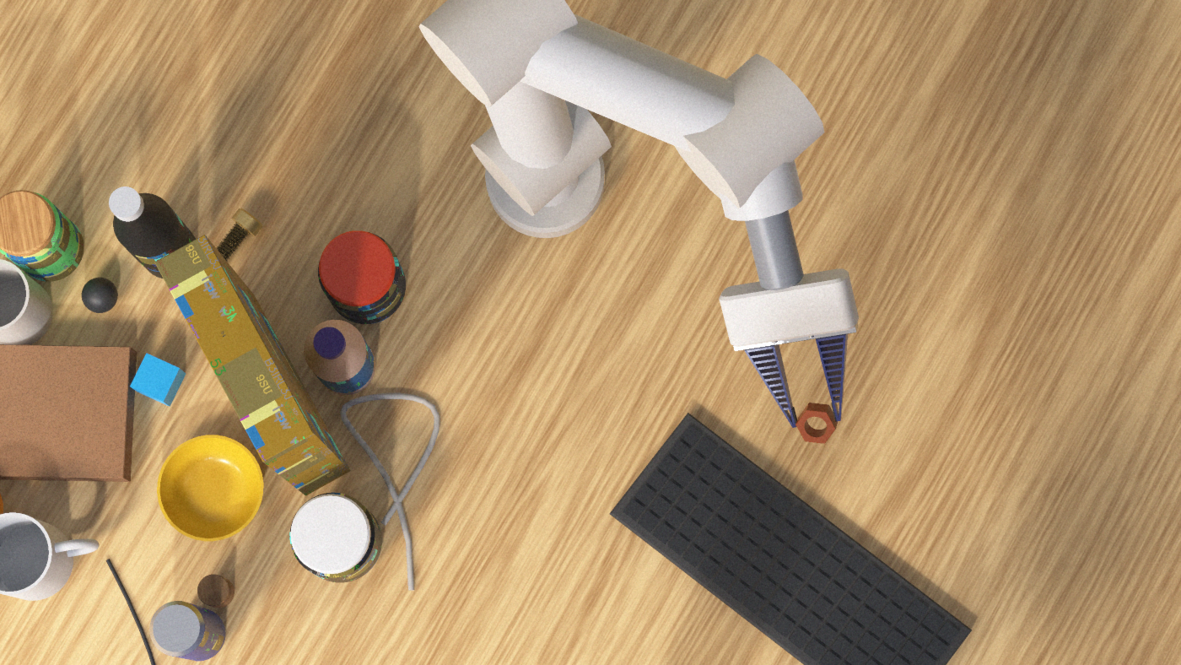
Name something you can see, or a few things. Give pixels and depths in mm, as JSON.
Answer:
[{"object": "jar", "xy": [39, 236], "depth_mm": 2423}]

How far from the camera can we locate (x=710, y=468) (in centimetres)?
249.6

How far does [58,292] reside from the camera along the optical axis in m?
2.55

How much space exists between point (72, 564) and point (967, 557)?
0.91 metres

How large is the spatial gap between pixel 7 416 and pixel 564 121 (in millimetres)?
656

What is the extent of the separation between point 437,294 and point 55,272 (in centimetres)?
38.9

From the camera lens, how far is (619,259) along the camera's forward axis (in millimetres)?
2550

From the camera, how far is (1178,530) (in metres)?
2.50

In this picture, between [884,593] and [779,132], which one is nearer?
[779,132]

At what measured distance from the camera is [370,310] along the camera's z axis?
2.46m

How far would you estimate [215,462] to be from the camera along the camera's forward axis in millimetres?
2516

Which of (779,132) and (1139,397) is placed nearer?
(779,132)

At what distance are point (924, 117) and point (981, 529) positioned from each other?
1.415ft

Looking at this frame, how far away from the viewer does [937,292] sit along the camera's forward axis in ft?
8.33

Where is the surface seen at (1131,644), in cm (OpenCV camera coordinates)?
(54.3, 31.2, 247.8)

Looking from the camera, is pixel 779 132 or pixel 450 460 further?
pixel 450 460

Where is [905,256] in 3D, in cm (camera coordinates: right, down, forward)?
(32.5, -7.8, 254.6)

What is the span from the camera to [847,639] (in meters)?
2.47
